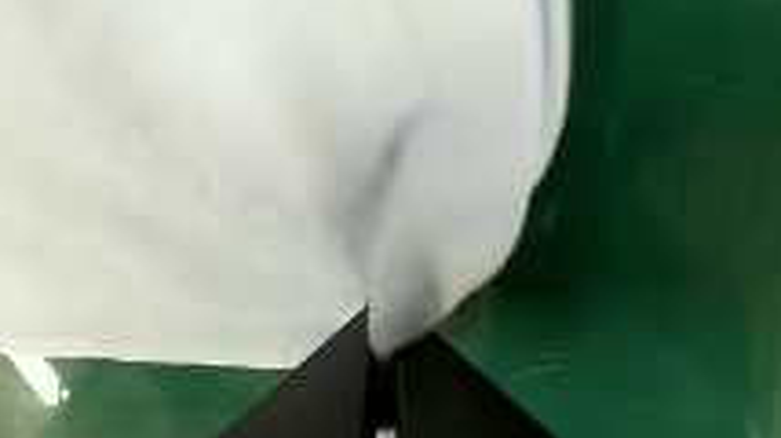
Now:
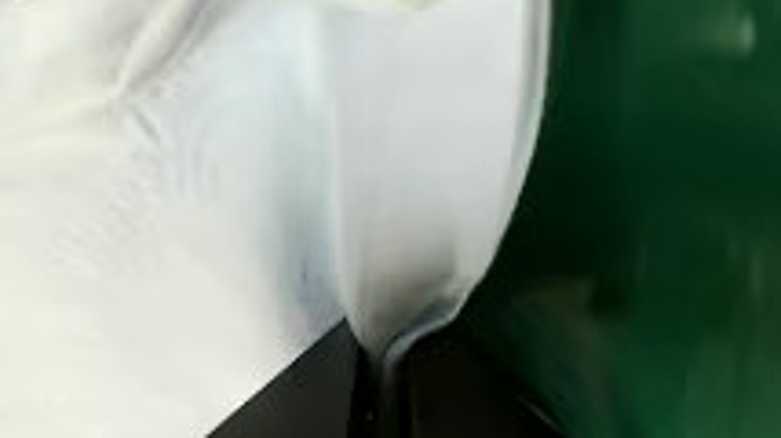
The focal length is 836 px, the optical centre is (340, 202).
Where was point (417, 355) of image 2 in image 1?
on the gripper
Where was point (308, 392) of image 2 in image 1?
on the gripper
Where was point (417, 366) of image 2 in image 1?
on the gripper
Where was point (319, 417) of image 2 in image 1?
on the gripper
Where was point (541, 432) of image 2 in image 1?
on the gripper
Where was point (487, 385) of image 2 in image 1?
on the gripper
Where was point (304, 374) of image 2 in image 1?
on the gripper
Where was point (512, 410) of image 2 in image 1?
on the gripper
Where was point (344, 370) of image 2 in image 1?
on the gripper
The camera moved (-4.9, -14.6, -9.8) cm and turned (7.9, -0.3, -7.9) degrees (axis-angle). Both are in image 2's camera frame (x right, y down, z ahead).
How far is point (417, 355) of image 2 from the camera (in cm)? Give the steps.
Match in image 1: it moves with the camera, so can't triangulate
Estimated depth ~ 13.8 cm
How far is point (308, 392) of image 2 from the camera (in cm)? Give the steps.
Match in image 1: it moves with the camera, so can't triangulate
Estimated depth ~ 12.5 cm
